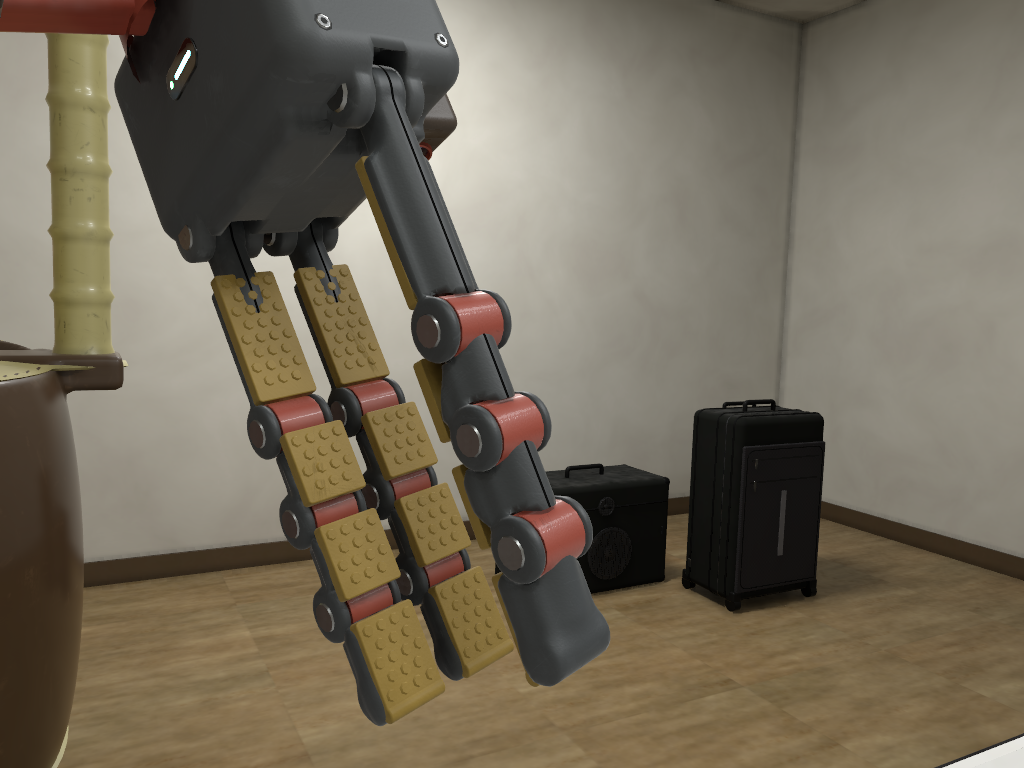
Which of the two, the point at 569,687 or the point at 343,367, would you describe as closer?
the point at 343,367

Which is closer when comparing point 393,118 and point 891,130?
point 393,118

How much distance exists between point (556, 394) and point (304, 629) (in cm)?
165.3

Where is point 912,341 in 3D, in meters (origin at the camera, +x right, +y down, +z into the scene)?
(1.868, -0.198, 3.738)

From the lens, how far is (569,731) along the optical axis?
2.028 m

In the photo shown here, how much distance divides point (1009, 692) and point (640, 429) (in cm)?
200.7

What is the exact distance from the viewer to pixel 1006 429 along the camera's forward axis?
336.4 cm

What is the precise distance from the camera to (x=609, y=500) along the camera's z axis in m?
2.966

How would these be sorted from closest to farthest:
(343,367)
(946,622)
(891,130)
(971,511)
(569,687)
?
(343,367) < (569,687) < (946,622) < (971,511) < (891,130)

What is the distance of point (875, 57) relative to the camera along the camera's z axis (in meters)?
3.881

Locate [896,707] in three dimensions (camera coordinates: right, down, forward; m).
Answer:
(1.057, 0.889, 2.203)

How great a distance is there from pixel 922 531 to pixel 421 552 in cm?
402.3

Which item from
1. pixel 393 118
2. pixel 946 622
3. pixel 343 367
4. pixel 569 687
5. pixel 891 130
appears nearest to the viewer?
pixel 393 118

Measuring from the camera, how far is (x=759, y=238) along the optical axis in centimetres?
427.7

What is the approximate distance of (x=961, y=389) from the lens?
11.592 ft

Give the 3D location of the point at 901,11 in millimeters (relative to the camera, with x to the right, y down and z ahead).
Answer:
(1824, -1745, 3753)

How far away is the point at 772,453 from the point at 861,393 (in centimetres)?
141.3

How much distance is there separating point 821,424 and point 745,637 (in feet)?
2.771

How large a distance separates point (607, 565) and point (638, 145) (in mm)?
2032

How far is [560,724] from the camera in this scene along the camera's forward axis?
2060 millimetres

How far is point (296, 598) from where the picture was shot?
2866mm

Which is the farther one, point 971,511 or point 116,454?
point 971,511

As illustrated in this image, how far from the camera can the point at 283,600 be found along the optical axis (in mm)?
2844
